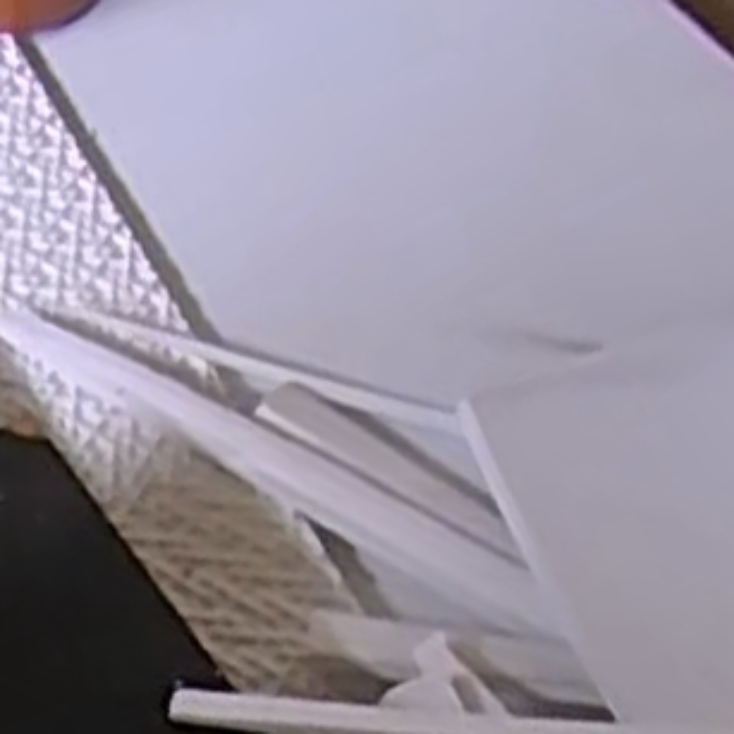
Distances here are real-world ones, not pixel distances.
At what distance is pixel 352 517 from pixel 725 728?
149mm

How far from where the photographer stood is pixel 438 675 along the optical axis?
0.56 metres

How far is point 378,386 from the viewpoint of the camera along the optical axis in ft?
2.14

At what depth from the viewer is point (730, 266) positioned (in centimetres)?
67.1

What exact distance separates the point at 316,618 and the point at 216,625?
0.119 feet

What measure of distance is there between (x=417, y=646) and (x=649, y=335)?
0.536 feet

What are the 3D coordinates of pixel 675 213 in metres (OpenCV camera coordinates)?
(0.125, -0.063, 0.691)

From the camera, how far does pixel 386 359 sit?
25.85 inches

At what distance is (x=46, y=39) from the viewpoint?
75.8 cm

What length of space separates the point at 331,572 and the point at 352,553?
0.01 metres

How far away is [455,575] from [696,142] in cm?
22.6

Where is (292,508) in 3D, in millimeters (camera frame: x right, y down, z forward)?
(-27, 52, 614)

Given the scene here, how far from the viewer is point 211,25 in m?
0.77

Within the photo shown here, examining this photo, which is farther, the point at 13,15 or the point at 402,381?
the point at 13,15

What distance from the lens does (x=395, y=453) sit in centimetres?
63.2

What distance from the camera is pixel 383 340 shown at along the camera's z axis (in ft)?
2.17

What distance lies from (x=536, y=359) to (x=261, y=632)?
0.15 metres

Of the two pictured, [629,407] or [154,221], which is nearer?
[629,407]

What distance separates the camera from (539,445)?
624mm

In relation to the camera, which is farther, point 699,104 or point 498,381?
point 699,104

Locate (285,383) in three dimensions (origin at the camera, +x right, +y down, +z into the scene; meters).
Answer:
(-0.032, 0.006, 0.644)
